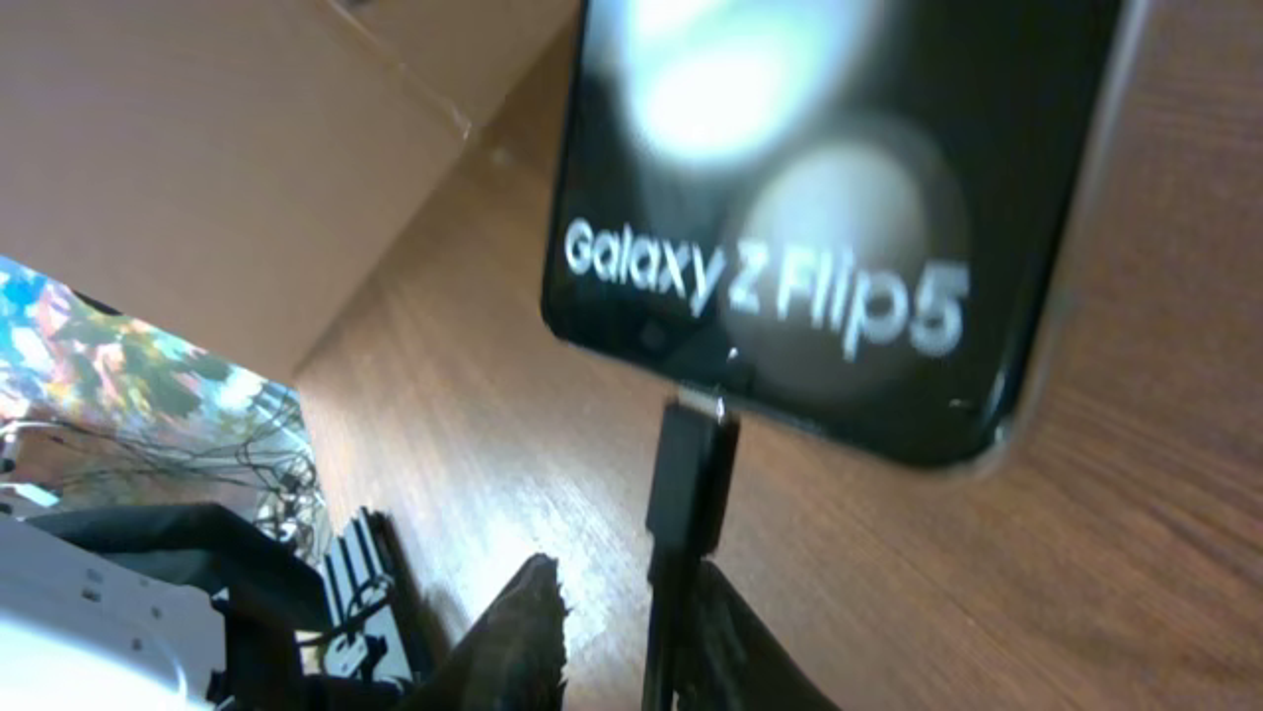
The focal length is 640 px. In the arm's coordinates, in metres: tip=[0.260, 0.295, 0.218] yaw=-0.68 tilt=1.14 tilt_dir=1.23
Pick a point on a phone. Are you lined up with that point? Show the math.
Phone: at (821, 147)
Where the gripper would land, going straight down: below the image
Error right in the image ≈ 0.049 m
Error up in the image ≈ 0.032 m
Image right, in the arm's axes = (cos(yaw), sin(yaw)) = (cos(-0.68), sin(-0.68)) = (0.778, -0.629)
Image up, in the arm's axes = (-sin(yaw), cos(yaw)) = (0.629, 0.778)
Move = error right * image right + error up * image up = 0.049 * (0.778, -0.629) + 0.032 * (0.629, 0.778) = (0.058, -0.006) m
Goal = tip + move = (0.260, 0.295) + (0.058, -0.006) = (0.318, 0.289) m
Length of the move = sqrt(0.058^2 + (-0.006)^2) = 0.058 m
Lined up (within 0.02 m)? 0.058 >= 0.02, so no
